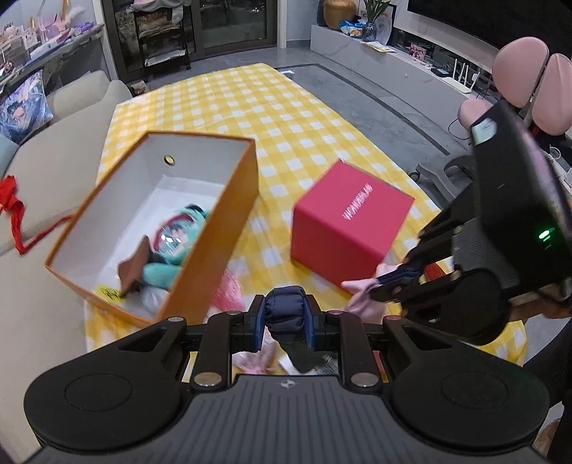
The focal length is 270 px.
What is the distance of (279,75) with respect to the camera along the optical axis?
783mm

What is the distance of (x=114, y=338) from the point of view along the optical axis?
29.4cm

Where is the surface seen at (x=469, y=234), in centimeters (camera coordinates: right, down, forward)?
(12.4, -0.2, 15.0)

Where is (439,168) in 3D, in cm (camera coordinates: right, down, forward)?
(65.4, -29.6, 98.3)

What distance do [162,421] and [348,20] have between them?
2.571 meters

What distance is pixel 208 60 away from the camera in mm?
2009

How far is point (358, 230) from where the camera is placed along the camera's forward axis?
0.903 feet

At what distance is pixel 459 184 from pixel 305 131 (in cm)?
94.4

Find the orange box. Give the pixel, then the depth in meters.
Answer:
(229, 228), 0.350 meters

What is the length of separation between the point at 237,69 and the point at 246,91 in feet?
0.744

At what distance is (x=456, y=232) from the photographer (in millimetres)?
163

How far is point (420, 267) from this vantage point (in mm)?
196

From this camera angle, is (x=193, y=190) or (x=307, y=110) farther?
(x=307, y=110)

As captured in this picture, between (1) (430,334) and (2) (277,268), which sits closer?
(1) (430,334)

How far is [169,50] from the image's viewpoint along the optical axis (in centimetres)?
180.9

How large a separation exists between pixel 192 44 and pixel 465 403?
9.050 feet

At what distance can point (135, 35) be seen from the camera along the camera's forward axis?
1.568m
